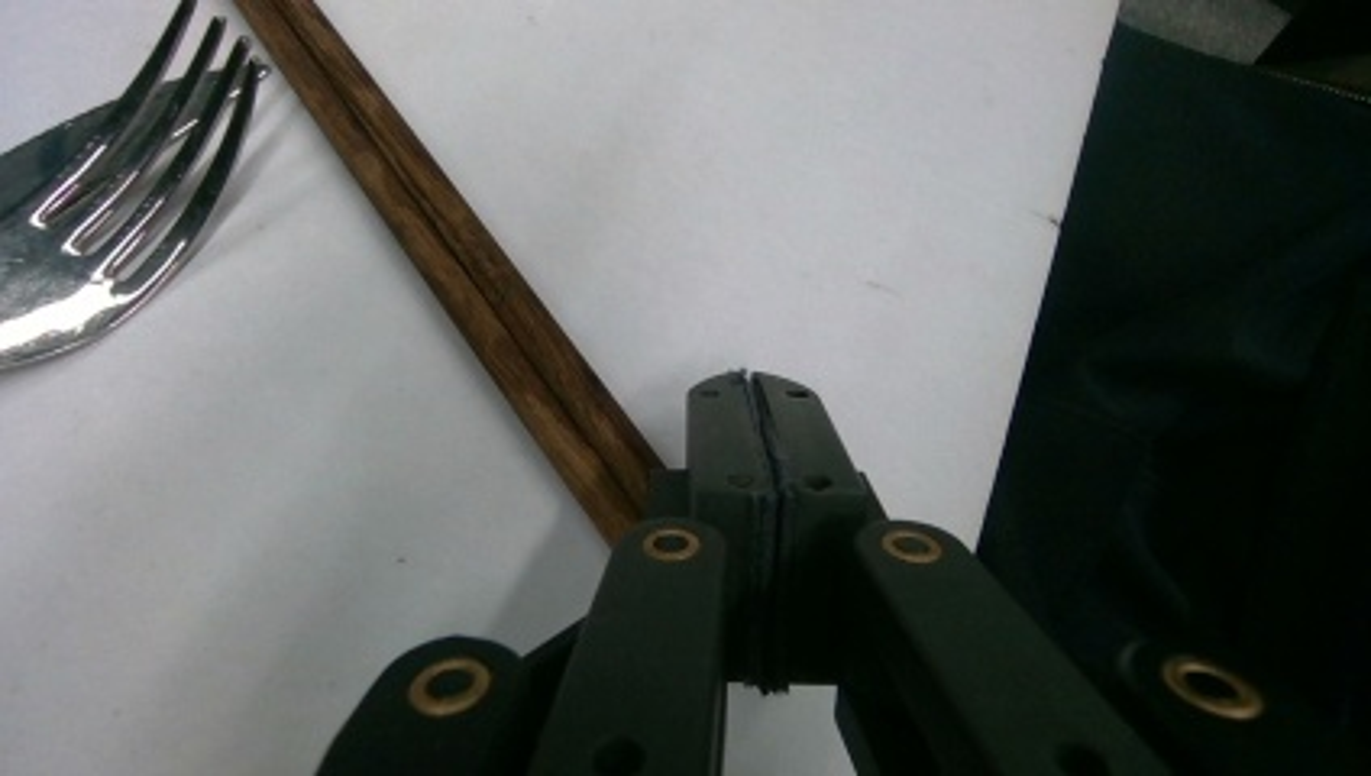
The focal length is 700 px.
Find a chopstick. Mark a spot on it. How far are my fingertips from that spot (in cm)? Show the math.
Where the fingertips would meet: pixel (745, 434), depth ≈ 11.4 cm
Chopstick: pixel (470, 276), depth ≈ 12.3 cm
Forward = object depth - fingertip depth = 12.3 - 11.4 = 0.9 cm
Right of the fingertips ≈ -4.7 cm
Down from the fingertips ≈ -2.7 cm
Straight-line distance = √(forward² + right² + down²) = √(0.9² + (-4.7)² + (-2.7)²) = 5.5 cm
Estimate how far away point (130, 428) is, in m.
0.108
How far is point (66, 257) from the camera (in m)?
0.111
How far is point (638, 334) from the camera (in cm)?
12.6
